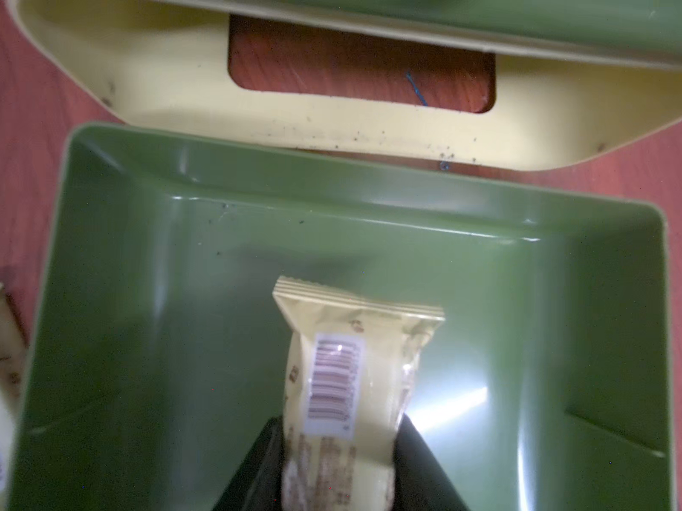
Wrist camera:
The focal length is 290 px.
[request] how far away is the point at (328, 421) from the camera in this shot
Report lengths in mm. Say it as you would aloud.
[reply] seventy-one millimetres
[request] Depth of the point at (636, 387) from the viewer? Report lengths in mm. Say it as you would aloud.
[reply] one hundred five millimetres
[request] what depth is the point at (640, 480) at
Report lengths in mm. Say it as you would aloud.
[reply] one hundred three millimetres
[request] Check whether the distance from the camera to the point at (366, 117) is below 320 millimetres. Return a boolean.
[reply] true
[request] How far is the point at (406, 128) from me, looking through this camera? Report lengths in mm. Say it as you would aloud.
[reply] one hundred thirty-five millimetres
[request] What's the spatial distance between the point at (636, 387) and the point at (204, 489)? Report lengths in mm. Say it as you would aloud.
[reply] one hundred seventy-four millimetres
